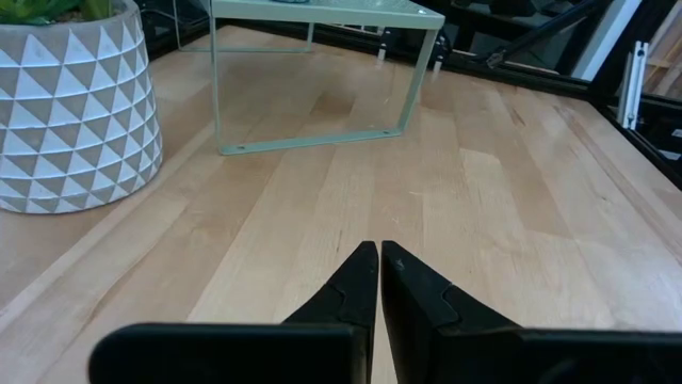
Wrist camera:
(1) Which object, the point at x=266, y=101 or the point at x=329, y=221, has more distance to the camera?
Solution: point at x=266, y=101
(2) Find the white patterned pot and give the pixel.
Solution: x=74, y=117
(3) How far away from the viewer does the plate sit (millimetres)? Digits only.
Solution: not in the image
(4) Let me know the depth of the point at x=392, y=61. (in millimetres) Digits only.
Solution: 649
